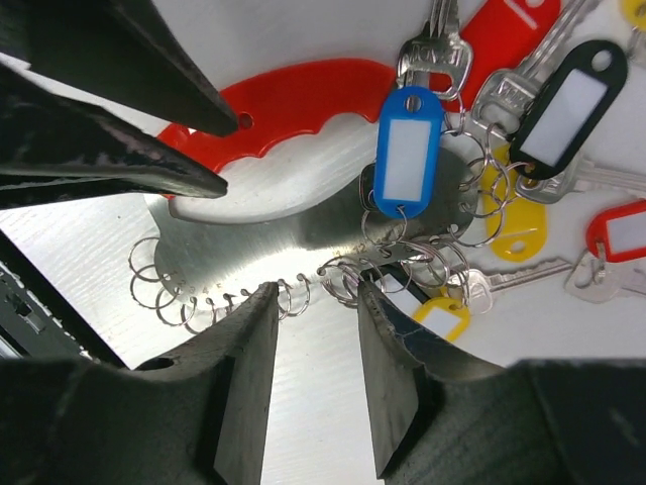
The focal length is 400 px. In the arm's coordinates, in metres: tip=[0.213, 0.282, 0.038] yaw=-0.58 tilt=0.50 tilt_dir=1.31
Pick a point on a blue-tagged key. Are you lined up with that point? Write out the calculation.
Blue-tagged key: pixel (411, 116)
Spot straight below the gripper: (330, 254)
Error right in the picture ≈ 0.031 m
Error up in the picture ≈ 0.061 m
Picture right, in the arm's axes = (cos(yaw), sin(yaw)) = (cos(-0.58), sin(-0.58)) = (0.836, -0.548)
Picture up, in the arm's axes = (-sin(yaw), cos(yaw)) = (0.548, 0.836)
Move = error right × picture right + error up × picture up = 0.031 × (0.836, -0.548) + 0.061 × (0.548, 0.836) = (0.059, 0.034) m
Goal = tip + move = (0.213, 0.282) + (0.059, 0.034) = (0.272, 0.316) m
Length of the move = √(0.059² + 0.034²) = 0.068 m
Lined up (within 0.02 m)? 0.068 ≥ 0.02, so no
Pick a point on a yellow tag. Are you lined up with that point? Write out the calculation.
Yellow tag: pixel (442, 315)
Spot straight below the gripper: (330, 254)
Error right in the picture ≈ 0.051 m
Error up in the picture ≈ -0.025 m
Picture right, in the arm's axes = (cos(yaw), sin(yaw)) = (cos(-0.58), sin(-0.58)) = (0.836, -0.548)
Picture up, in the arm's axes = (-sin(yaw), cos(yaw)) = (0.548, 0.836)
Move = error right × picture right + error up × picture up = 0.051 × (0.836, -0.548) + (-0.025) × (0.548, 0.836) = (0.029, -0.049) m
Goal = tip + move = (0.213, 0.282) + (0.029, -0.049) = (0.242, 0.233) m
Length of the move = √(0.029² + (-0.049)²) = 0.057 m
Lined up (within 0.02 m)? 0.057 ≥ 0.02, so no
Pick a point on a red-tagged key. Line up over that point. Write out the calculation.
Red-tagged key: pixel (506, 29)
Spot straight below the gripper: (330, 254)
Error right in the picture ≈ 0.059 m
Error up in the picture ≈ 0.089 m
Picture right, in the arm's axes = (cos(yaw), sin(yaw)) = (cos(-0.58), sin(-0.58)) = (0.836, -0.548)
Picture up, in the arm's axes = (-sin(yaw), cos(yaw)) = (0.548, 0.836)
Move = error right × picture right + error up × picture up = 0.059 × (0.836, -0.548) + 0.089 × (0.548, 0.836) = (0.098, 0.042) m
Goal = tip + move = (0.213, 0.282) + (0.098, 0.042) = (0.311, 0.324) m
Length of the move = √(0.098² + 0.042²) = 0.107 m
Lined up before moving (within 0.02 m)? 0.107 ≥ 0.02, so no
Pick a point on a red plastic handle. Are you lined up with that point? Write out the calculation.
Red plastic handle: pixel (284, 103)
Spot straight below the gripper: (330, 254)
Error right in the picture ≈ -0.018 m
Error up in the picture ≈ 0.065 m
Picture right, in the arm's axes = (cos(yaw), sin(yaw)) = (cos(-0.58), sin(-0.58)) = (0.836, -0.548)
Picture up, in the arm's axes = (-sin(yaw), cos(yaw)) = (0.548, 0.836)
Move = error right × picture right + error up × picture up = -0.018 × (0.836, -0.548) + 0.065 × (0.548, 0.836) = (0.021, 0.064) m
Goal = tip + move = (0.213, 0.282) + (0.021, 0.064) = (0.234, 0.346) m
Length of the move = √(0.021² + 0.064²) = 0.067 m
Lined up (within 0.02 m)? 0.067 ≥ 0.02, so no
